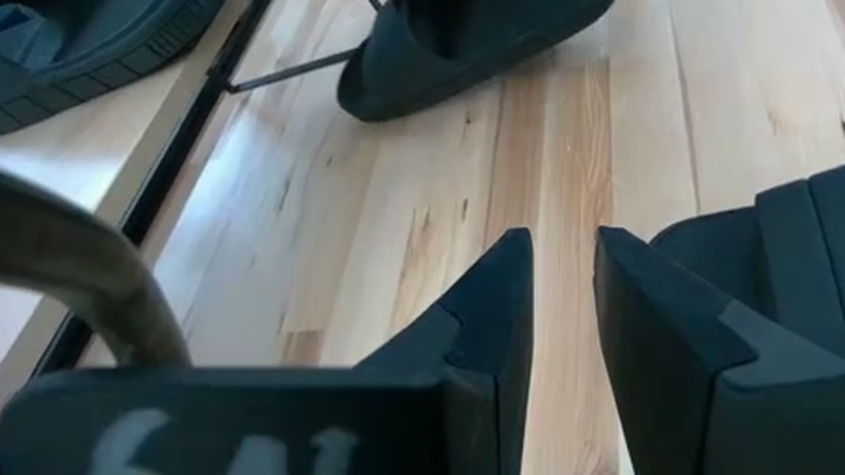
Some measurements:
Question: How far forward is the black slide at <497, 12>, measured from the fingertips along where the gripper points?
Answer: Close to 30.8 centimeters.

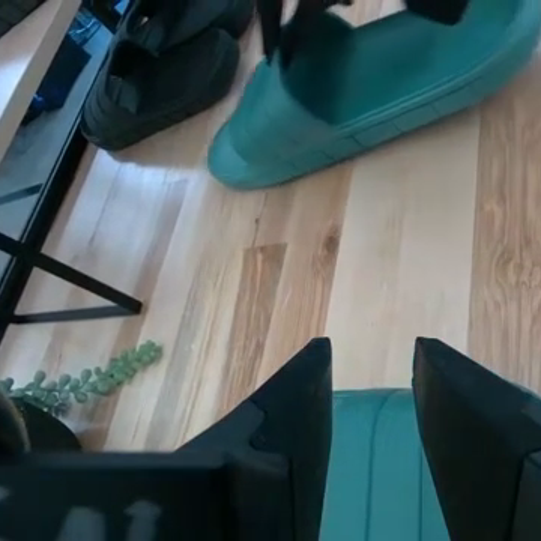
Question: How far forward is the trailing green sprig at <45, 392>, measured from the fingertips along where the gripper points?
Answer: Close to 21.2 centimeters.

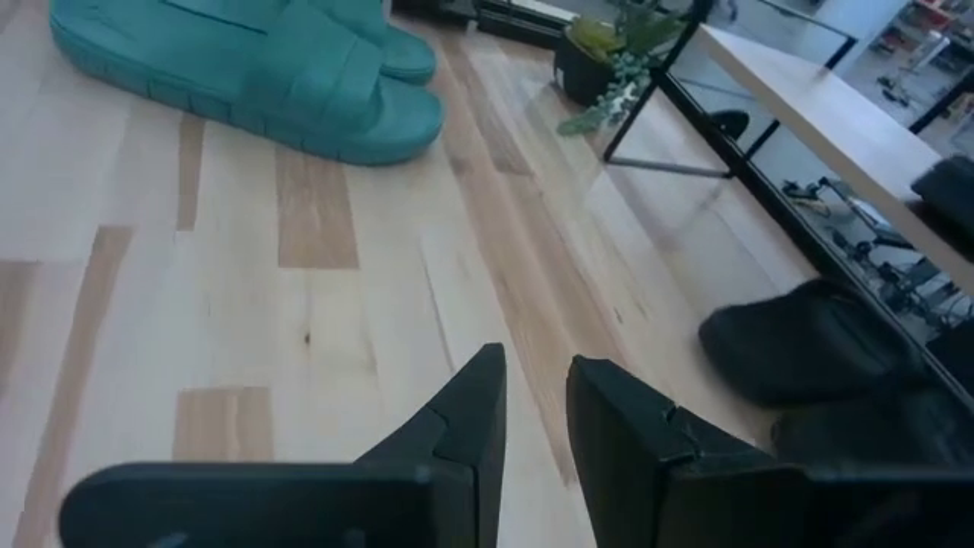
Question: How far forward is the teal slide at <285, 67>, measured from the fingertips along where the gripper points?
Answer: Close to 24.9 centimeters.

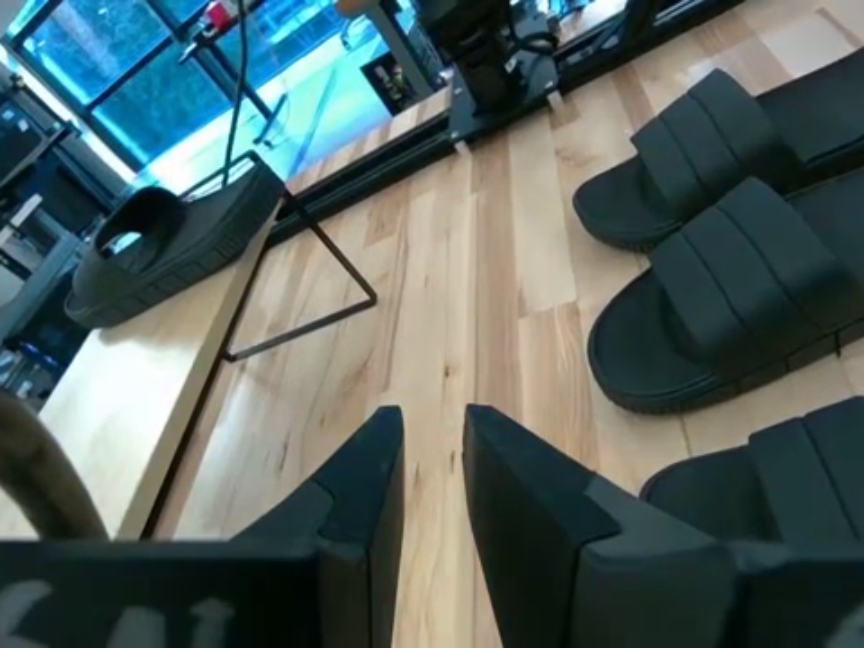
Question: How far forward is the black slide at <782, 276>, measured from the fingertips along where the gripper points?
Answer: Close to 15.8 centimeters.

